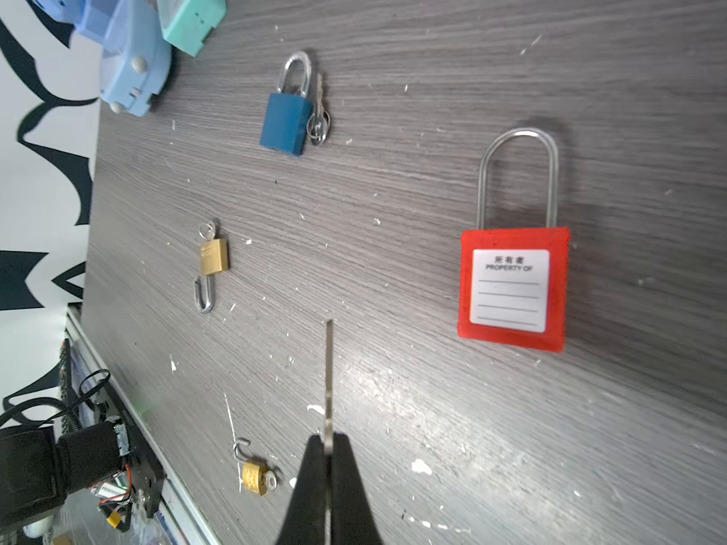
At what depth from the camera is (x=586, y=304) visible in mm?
138

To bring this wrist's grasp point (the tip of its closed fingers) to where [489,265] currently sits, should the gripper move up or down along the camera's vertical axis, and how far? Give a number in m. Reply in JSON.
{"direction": "up", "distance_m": 0.054}

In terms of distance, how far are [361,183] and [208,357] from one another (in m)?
0.213

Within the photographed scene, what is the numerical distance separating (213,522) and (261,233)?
10.36 inches

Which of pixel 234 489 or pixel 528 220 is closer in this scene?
pixel 528 220

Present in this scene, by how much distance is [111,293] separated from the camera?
16.00 inches

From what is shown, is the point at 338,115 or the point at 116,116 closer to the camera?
the point at 338,115

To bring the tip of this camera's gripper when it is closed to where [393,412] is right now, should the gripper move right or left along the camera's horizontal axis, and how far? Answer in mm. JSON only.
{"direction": "right", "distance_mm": 29}

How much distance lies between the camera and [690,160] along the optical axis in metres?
0.124

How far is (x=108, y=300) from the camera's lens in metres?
0.412

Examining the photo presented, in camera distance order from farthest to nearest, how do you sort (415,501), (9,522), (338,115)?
(9,522)
(338,115)
(415,501)

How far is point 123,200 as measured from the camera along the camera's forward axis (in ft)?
1.257

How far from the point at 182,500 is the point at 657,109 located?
446 mm

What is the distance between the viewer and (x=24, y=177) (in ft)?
1.393

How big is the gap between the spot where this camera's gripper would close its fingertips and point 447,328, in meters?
0.094

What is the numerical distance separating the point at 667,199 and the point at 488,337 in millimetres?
78

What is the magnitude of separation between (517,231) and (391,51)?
12.5cm

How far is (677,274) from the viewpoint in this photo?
12.5 cm

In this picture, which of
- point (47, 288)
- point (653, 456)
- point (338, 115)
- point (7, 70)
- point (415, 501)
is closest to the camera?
point (653, 456)

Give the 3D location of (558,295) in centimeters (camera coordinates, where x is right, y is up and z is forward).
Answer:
(7.3, -0.8, 12.5)

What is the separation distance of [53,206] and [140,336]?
0.322 m

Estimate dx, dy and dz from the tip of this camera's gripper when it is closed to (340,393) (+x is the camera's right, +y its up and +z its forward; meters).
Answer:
(-0.005, -0.024, 0.107)

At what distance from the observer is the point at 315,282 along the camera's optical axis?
21.1cm

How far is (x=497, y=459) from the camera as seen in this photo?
0.505ft

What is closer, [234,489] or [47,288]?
[234,489]

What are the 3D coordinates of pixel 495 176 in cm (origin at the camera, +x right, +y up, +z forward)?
(6.2, 4.3, 15.5)

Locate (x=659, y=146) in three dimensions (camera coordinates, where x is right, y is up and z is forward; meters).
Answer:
(0.108, 0.044, 0.128)
